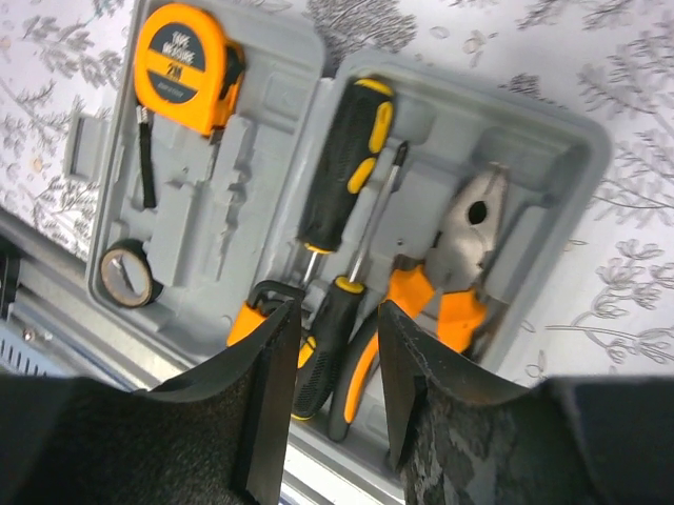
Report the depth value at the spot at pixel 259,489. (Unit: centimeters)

Approximately 7.9 cm

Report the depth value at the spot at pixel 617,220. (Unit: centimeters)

Approximately 17.7 cm

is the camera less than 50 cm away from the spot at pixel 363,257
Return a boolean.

True

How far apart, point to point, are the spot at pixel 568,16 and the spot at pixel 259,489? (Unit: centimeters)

Approximately 20.6 cm

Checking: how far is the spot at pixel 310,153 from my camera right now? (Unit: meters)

Approximately 0.200 m

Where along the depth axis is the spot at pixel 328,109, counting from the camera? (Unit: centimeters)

Approximately 19.3 cm

